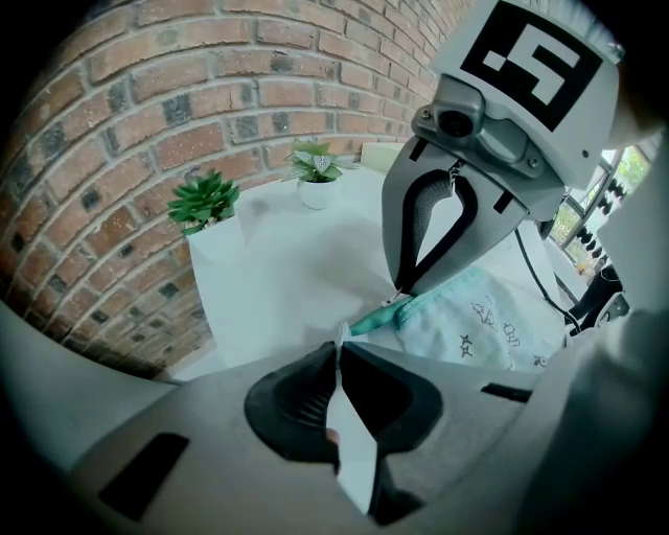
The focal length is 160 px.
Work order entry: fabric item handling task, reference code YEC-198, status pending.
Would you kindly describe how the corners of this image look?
The corners are dark, with the heavy vignetting of a wide-angle lens.
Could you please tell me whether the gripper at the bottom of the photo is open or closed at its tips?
Closed at the tips
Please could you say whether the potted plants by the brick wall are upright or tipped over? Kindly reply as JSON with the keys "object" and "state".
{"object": "potted plants", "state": "upright"}
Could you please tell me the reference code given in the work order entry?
The reference code in the work order entry is YEC-198.
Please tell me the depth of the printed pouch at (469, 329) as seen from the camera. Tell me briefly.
Looks like 0.090m.
